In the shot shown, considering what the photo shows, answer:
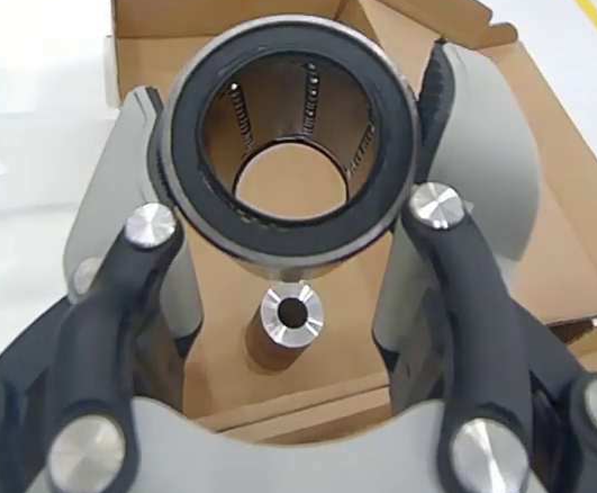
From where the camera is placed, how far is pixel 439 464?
6.6 centimetres

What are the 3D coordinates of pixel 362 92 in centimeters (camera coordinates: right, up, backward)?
(1.2, 3.1, -10.7)

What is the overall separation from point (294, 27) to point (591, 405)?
8.2 centimetres

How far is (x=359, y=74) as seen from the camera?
0.348 feet

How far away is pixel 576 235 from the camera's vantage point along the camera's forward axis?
49.6 cm

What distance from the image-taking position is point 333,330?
385 mm

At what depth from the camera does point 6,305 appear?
13.54 inches

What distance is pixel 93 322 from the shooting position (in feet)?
0.26

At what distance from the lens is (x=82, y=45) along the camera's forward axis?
0.42 m

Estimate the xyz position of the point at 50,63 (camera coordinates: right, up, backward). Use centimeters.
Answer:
(-20.3, 14.2, -41.1)

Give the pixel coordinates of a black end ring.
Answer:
(189, 180)

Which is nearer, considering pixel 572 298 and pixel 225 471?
pixel 225 471

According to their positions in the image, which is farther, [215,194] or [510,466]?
[215,194]

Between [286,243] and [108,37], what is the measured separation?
0.41 m

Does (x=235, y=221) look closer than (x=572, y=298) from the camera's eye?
Yes

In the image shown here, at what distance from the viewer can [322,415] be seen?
0.983 feet

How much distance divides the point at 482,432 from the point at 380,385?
0.25 metres

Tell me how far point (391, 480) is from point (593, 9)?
2.09 metres
